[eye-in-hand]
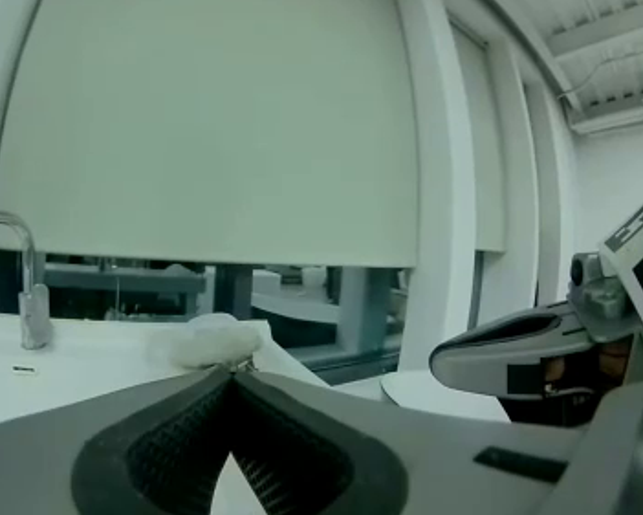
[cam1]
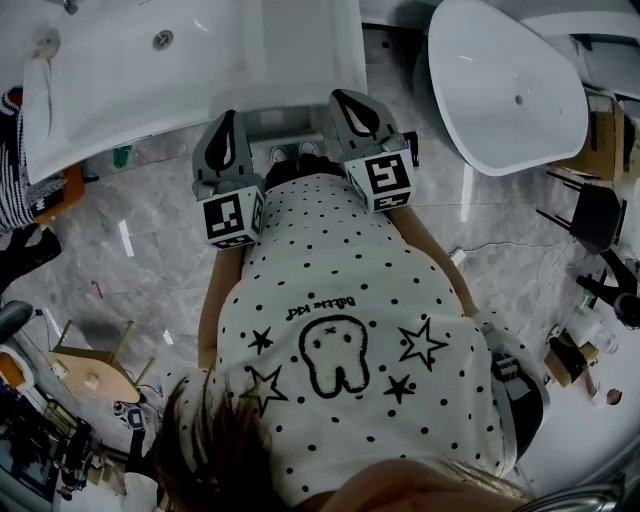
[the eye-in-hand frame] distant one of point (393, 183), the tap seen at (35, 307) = Point (393, 183)
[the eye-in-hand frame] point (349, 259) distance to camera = 1023 millimeters
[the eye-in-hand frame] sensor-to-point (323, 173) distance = 934 millimeters
